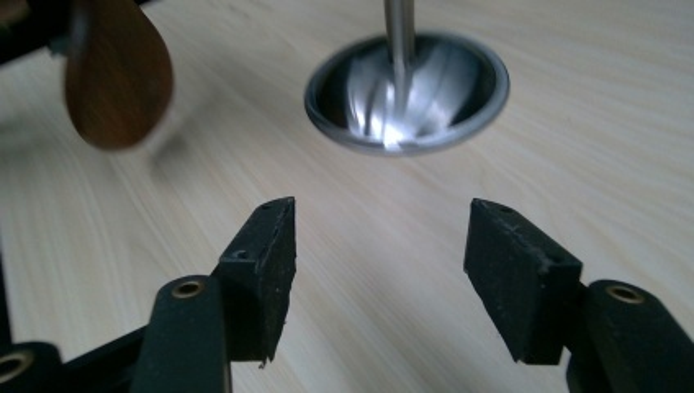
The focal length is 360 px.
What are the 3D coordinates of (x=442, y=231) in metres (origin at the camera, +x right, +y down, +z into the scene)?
(0.050, 0.018, 0.184)

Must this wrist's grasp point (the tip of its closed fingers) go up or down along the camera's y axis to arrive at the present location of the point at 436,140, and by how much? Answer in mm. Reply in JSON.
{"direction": "up", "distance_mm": 42}

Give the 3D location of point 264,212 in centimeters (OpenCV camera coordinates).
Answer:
(-2.0, 0.4, 8.8)

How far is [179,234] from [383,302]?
12.8 centimetres

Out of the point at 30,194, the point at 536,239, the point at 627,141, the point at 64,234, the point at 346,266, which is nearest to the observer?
the point at 536,239

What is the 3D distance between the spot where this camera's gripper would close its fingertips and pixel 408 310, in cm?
7.0

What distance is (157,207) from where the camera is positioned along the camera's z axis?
0.749 ft

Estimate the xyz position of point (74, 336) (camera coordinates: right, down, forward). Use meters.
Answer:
(-0.140, 0.072, 0.181)

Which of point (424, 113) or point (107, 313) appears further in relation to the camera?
point (424, 113)

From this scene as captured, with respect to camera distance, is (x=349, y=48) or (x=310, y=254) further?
(x=349, y=48)

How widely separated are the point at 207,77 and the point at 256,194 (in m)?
0.157

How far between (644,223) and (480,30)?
198mm

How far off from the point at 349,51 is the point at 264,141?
11.2 centimetres

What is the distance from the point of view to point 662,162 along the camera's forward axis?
0.189 metres

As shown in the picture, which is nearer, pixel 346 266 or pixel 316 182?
pixel 346 266

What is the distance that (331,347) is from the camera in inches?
6.19

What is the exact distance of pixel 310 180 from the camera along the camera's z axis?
220 millimetres

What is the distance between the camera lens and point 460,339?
151 millimetres

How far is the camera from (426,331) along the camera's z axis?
0.509 feet

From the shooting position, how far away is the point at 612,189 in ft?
0.604

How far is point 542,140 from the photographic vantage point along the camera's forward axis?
0.212 meters

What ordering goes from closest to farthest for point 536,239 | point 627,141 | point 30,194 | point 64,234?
point 536,239
point 627,141
point 64,234
point 30,194

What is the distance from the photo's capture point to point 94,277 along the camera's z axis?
20.2cm

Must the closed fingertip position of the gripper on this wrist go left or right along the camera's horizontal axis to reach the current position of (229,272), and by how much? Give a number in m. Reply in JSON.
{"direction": "left", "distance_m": 0.031}

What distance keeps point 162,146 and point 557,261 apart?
0.892 feet

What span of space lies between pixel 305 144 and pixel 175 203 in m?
0.091

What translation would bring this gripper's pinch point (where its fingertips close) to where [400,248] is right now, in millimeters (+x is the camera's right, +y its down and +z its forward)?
(19, 20, 70)
